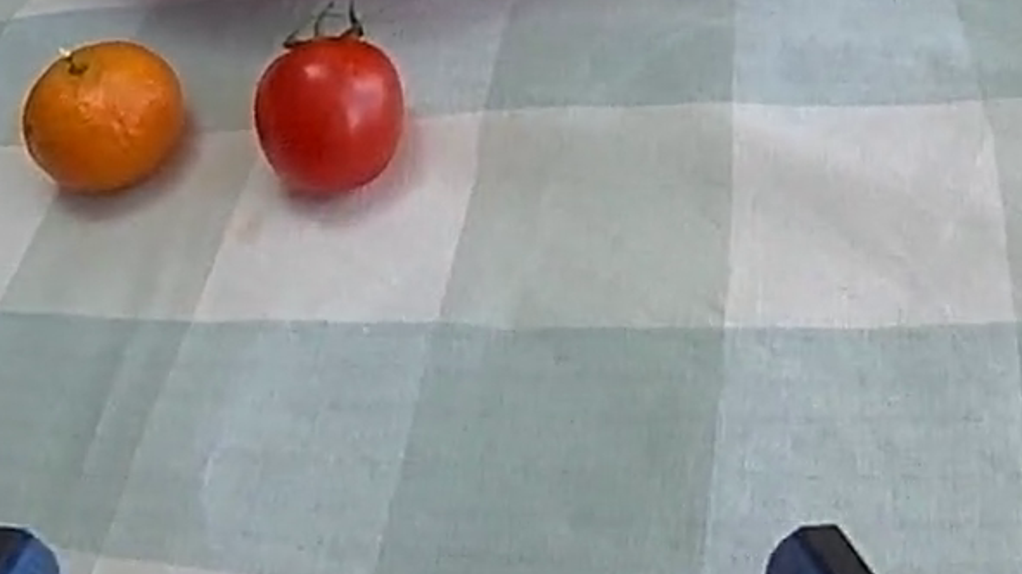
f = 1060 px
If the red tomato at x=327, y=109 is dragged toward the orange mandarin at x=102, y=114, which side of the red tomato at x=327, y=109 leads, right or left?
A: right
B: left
B

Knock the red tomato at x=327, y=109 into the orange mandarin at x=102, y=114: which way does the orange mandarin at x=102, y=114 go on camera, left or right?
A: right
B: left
B

